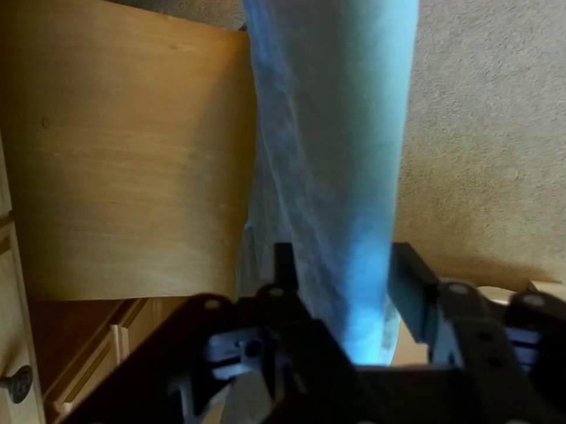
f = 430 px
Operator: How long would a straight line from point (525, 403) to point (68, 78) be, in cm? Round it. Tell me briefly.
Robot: Point (68, 78) lies at a distance from point (525, 403) of about 57 centimetres.
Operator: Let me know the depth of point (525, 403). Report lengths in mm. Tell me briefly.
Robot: The estimated depth of point (525, 403) from the camera is 76 millimetres.
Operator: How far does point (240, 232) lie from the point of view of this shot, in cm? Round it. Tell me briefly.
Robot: Point (240, 232) appears at a camera distance of 57 centimetres.
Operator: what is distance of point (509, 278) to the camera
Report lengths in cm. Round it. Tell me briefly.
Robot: Relative to the camera, point (509, 278) sits at a depth of 98 centimetres.
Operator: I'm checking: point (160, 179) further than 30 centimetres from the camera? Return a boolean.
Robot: True
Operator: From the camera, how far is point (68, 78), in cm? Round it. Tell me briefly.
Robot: The z-distance from the camera to point (68, 78) is 52 centimetres.
